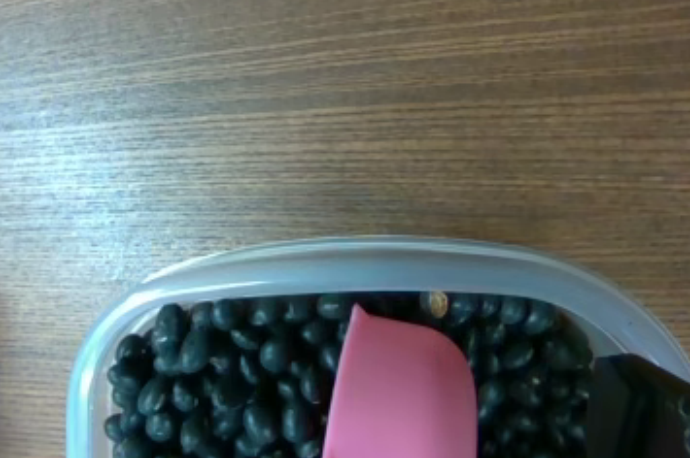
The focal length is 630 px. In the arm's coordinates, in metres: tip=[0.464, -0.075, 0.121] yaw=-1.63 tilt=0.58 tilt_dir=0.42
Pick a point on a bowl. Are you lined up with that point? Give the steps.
Bowl: pixel (387, 262)
Going straight down, the gripper lands at: (381, 310)
Error right in the picture: about 0.003 m
Error up in the picture: about 0.013 m
Picture right, in the arm's axes = (cos(yaw), sin(yaw)) = (cos(-1.63), sin(-1.63)) = (-0.059, -0.998)
Picture up, in the arm's axes = (-sin(yaw), cos(yaw)) = (0.998, -0.059)
Move = error right * picture right + error up * picture up = 0.003 * (-0.059, -0.998) + 0.013 * (0.998, -0.059) = (0.013, -0.004) m
Target = tip + move = (0.464, -0.075) + (0.013, -0.004) = (0.477, -0.079) m
Distance to move = sqrt(0.013^2 + (-0.004)^2) = 0.014 m
Lined up (within 0.02 m)? 0.014 < 0.02, so yes
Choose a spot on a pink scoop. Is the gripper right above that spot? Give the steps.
Pink scoop: pixel (399, 435)
Going straight down, the gripper lands at: (381, 310)
Error right in the picture: about 0.007 m
Error up in the picture: about -0.025 m
Picture right, in the arm's axes = (cos(yaw), sin(yaw)) = (cos(-1.63), sin(-1.63)) = (-0.059, -0.998)
Picture up, in the arm's axes = (-sin(yaw), cos(yaw)) = (0.998, -0.059)
Move = error right * picture right + error up * picture up = 0.007 * (-0.059, -0.998) + (-0.025) * (0.998, -0.059) = (-0.025, -0.006) m
Target = tip + move = (0.464, -0.075) + (-0.025, -0.006) = (0.439, -0.081) m
Distance to move = sqrt((-0.025)^2 + (-0.006)^2) = 0.026 m
Lined up (within 0.02 m)? 0.026 >= 0.02, so no
